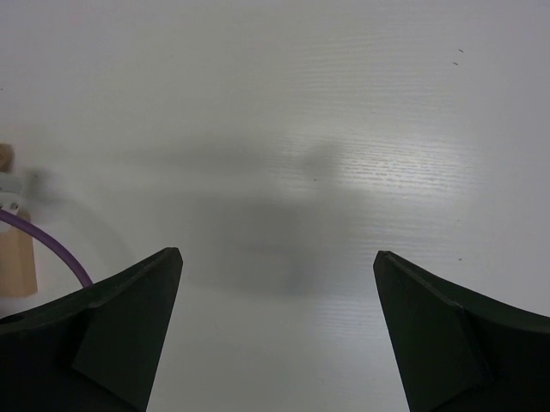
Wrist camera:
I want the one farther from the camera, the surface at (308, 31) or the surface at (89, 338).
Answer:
the surface at (308, 31)
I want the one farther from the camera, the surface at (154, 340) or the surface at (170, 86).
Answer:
the surface at (170, 86)
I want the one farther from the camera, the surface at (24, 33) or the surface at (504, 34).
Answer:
the surface at (24, 33)
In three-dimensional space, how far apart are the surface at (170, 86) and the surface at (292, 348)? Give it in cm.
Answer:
around 24.6 centimeters
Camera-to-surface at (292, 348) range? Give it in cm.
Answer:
around 29.2 centimeters
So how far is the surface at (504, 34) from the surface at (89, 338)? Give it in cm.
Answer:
around 31.2 centimeters
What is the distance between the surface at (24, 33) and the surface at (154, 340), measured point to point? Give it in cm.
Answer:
around 31.4 centimeters
